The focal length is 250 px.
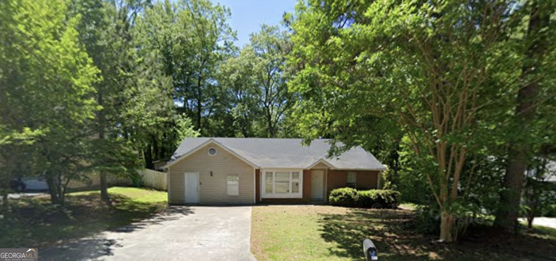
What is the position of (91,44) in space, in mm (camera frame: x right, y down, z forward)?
(-9787, -4489, 12898)

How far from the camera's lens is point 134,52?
51.6ft

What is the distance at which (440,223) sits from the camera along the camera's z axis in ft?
28.6

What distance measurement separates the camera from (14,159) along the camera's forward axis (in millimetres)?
8102

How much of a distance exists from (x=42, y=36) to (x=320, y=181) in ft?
53.6

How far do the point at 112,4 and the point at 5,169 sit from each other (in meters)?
12.2

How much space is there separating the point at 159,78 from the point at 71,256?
578 inches

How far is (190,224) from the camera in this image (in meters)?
10.8

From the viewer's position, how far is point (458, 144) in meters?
6.45

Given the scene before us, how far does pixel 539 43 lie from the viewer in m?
5.97

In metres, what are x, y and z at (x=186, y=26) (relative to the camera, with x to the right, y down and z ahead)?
(-11.61, -13.18, 31.23)

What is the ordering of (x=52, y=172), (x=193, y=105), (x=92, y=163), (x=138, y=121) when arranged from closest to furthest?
(x=52, y=172) → (x=92, y=163) → (x=138, y=121) → (x=193, y=105)

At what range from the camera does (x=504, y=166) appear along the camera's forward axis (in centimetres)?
773

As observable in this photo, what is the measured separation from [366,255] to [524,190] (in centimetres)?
709

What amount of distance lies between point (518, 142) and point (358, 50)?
13.9ft

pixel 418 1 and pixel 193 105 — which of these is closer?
pixel 418 1

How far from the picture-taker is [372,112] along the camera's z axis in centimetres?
831

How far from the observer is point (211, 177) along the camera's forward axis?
16.6 meters

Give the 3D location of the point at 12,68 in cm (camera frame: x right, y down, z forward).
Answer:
(-853, -201, 793)

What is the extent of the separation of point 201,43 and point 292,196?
79.7 feet

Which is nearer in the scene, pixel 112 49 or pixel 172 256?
pixel 172 256

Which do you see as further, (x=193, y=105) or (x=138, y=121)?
(x=193, y=105)

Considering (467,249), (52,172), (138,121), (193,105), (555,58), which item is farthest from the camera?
(193,105)
